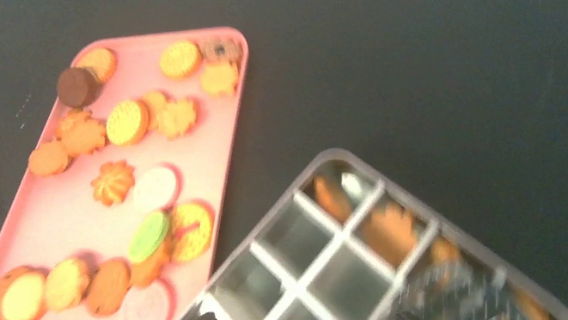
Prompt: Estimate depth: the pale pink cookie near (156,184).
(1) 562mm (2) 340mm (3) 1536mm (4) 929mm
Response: 2

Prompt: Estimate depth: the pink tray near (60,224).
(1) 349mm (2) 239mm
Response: 1

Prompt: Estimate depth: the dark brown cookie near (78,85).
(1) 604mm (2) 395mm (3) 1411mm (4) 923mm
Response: 2

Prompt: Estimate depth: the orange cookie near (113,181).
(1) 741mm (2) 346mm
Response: 2

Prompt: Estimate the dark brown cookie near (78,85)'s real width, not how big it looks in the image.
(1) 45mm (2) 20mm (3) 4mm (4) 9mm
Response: 1

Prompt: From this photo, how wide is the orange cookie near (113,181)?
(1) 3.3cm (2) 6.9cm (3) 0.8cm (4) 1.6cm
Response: 1

